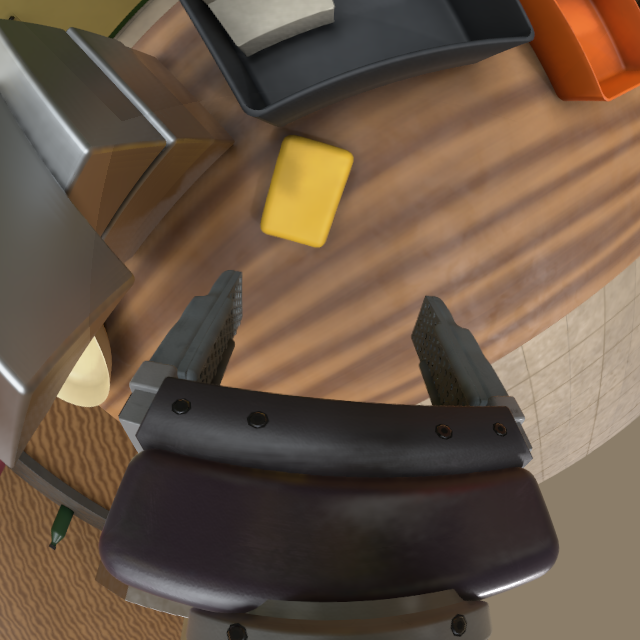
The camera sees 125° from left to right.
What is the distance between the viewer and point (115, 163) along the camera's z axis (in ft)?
0.284

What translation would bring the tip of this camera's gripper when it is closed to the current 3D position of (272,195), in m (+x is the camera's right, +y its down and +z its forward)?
(-0.045, -0.094, 0.070)

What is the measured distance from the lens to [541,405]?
5.200 feet

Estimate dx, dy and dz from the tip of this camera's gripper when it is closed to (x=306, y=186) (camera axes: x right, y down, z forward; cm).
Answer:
(-1.7, -10.0, 6.6)

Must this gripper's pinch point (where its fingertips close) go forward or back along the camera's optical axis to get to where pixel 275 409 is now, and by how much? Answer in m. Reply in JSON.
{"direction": "back", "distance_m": 0.090}

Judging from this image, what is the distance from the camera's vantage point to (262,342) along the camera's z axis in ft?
1.091

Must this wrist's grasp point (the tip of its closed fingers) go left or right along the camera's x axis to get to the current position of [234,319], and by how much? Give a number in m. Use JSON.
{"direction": "left", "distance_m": 0.048}

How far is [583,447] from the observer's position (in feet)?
6.829

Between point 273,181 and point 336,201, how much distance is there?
0.178ft

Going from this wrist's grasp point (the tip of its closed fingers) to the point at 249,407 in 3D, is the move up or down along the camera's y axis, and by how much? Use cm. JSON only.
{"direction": "down", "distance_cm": 2.7}

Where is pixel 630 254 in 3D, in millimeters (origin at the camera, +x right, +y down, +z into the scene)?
(446, -94, 243)

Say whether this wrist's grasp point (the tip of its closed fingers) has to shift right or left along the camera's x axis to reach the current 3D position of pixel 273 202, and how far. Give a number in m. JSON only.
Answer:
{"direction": "left", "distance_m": 0.045}

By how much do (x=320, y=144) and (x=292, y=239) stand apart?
0.085 meters

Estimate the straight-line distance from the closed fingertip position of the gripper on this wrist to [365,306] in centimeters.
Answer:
15.6

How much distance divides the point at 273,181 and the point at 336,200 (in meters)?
0.054

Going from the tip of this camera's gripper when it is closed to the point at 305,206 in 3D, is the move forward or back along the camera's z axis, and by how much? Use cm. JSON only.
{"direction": "forward", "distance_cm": 7.5}

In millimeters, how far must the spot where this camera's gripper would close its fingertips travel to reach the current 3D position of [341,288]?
143

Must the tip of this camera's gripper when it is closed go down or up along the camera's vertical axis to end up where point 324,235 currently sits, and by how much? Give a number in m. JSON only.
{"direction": "up", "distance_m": 0.065}

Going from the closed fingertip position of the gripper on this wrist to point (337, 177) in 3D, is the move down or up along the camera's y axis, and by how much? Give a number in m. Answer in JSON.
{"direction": "up", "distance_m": 0.106}

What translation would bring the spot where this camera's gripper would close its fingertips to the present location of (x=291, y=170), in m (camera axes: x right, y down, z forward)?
(-0.029, -0.111, 0.058)
